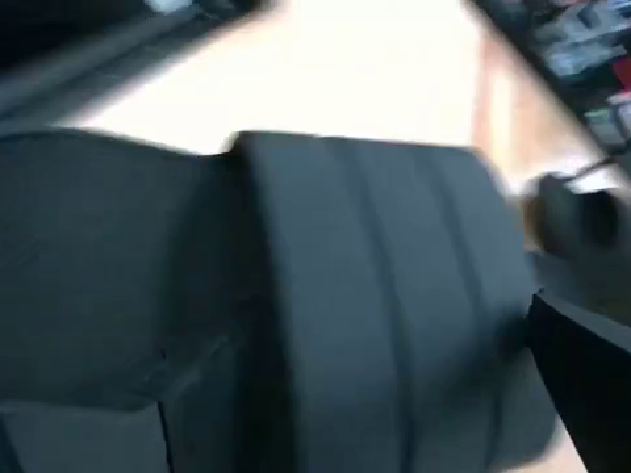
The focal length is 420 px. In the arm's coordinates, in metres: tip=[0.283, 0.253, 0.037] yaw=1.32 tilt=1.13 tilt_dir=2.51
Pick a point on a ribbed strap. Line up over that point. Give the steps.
Ribbed strap: pixel (368, 289)
Going straight down, the gripper lands at: (397, 308)
Gap right in the picture ≈ -0.020 m
Gap up in the picture ≈ -0.007 m (as if seen from straight overhead; perspective puts the point's pixel above the landing spot)
Picture right, in the arm's axes = (cos(yaw), sin(yaw)) = (cos(1.32), sin(1.32)) = (0.248, 0.969)
Picture up, in the arm's axes = (-sin(yaw), cos(yaw)) = (-0.969, 0.248)
Move = gap right × picture right + gap up × picture up = -0.020 × (0.248, 0.969) + (-0.007) × (-0.969, 0.248) = (0.002, -0.021) m
Target = tip + move = (0.283, 0.253) + (0.002, -0.021) = (0.285, 0.232) m
Length of the move = √(0.002² + (-0.021)²) = 0.021 m
Lined up to begin with (within 0.02 m)? 0.021 ≥ 0.02, so no
